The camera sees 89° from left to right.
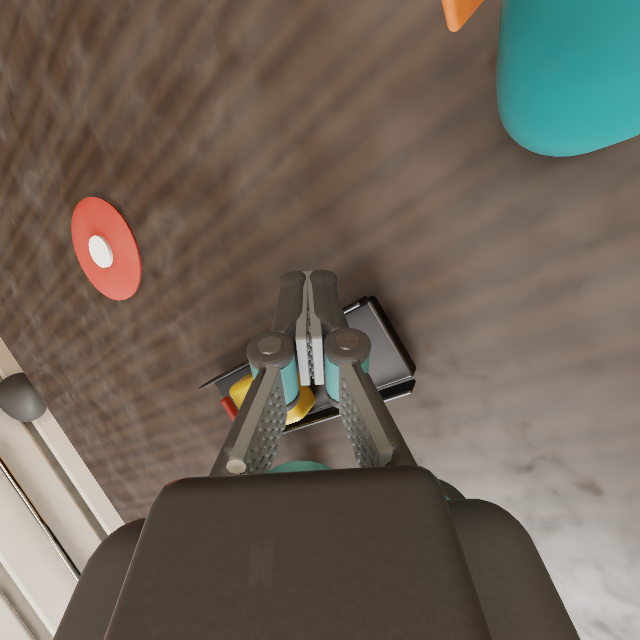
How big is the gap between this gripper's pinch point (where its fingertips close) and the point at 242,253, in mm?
144

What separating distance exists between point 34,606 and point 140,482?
1022mm

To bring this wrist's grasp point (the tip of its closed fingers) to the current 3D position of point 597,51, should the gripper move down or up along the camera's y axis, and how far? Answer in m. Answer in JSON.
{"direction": "up", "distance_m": 0.039}

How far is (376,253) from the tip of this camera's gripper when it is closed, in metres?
0.094

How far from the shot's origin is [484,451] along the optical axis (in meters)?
0.222

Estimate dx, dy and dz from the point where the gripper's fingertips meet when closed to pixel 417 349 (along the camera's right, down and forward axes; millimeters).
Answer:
(71, 24, 83)

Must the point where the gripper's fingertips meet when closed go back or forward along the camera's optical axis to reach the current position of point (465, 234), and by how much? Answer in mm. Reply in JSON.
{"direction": "forward", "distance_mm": 48}

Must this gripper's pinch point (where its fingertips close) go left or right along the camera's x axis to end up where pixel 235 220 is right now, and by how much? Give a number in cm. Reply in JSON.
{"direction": "left", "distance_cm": 6.1}

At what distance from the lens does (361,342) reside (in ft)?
0.331

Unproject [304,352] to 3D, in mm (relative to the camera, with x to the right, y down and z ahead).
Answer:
(-5, 11, 109)

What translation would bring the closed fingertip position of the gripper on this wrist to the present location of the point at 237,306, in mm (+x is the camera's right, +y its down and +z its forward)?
(-67, -8, 142)

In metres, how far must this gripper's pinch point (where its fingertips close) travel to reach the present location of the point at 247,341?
0.163

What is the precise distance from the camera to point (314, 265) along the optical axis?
0.233 meters

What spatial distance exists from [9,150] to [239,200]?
1.025 ft

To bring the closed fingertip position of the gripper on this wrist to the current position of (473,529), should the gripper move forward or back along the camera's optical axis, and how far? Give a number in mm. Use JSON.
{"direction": "back", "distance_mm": 88}

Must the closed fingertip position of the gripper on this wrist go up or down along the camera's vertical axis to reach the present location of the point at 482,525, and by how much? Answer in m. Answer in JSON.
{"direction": "down", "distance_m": 0.035}

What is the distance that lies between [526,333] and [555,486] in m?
0.106

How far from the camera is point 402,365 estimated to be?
0.213m

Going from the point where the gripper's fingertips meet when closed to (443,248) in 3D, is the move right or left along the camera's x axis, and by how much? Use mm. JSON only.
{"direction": "right", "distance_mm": 78}

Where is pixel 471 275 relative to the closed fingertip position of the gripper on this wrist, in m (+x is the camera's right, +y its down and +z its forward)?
(0.093, -0.023, 0.054)
